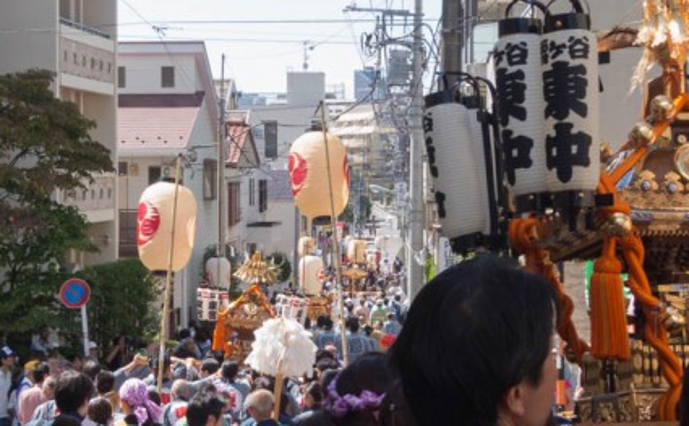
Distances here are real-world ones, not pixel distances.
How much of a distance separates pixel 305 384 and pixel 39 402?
9.34 feet

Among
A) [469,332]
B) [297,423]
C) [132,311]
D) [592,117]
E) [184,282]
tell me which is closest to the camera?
[469,332]

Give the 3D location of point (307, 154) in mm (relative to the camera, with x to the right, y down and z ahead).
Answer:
(-552, -866, 22291)

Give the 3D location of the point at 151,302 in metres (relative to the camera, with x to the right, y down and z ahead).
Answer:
(-4.66, 2.16, 36.34)

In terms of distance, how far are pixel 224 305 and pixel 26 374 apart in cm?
1278

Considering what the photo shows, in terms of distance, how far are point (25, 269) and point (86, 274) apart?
6024mm

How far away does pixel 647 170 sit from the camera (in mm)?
8895

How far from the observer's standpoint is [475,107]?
10.2m

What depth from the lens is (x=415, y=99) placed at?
88.8 ft

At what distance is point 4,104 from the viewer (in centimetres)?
2530

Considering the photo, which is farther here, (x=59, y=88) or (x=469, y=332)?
(x=59, y=88)

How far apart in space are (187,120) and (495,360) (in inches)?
1824

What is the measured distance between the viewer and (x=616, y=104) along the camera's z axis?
26.7m

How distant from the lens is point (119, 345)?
28894 mm

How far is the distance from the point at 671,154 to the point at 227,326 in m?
17.6

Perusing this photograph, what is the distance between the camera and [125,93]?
2015 inches

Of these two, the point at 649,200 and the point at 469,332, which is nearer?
the point at 469,332

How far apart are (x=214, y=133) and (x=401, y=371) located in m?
50.8

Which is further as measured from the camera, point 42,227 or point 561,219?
point 42,227

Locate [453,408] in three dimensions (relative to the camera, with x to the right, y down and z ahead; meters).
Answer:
(0.19, 0.34, 2.62)

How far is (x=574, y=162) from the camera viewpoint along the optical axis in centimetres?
847

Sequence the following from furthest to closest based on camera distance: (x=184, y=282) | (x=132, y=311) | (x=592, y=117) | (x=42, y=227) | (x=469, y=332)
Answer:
1. (x=184, y=282)
2. (x=132, y=311)
3. (x=42, y=227)
4. (x=592, y=117)
5. (x=469, y=332)

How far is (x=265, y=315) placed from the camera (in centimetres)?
2579
